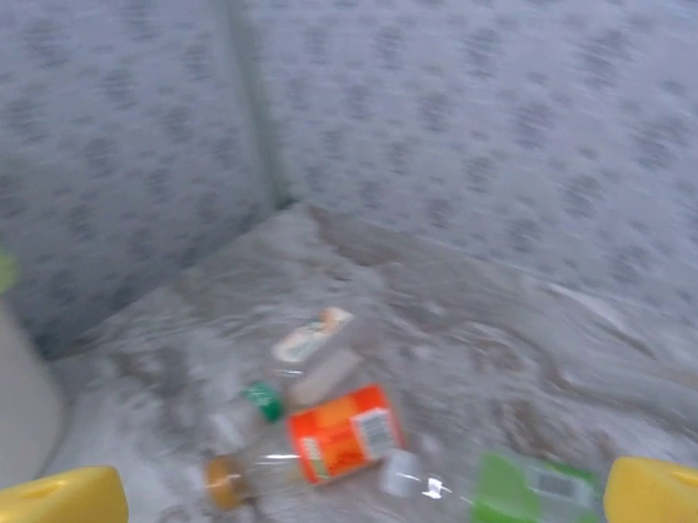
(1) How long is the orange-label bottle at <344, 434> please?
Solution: About 78 mm.
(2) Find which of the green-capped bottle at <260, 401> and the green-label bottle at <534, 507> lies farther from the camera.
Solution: The green-capped bottle.
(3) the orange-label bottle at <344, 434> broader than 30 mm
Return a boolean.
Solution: True
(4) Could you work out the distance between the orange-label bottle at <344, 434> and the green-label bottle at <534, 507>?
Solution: About 137 mm.
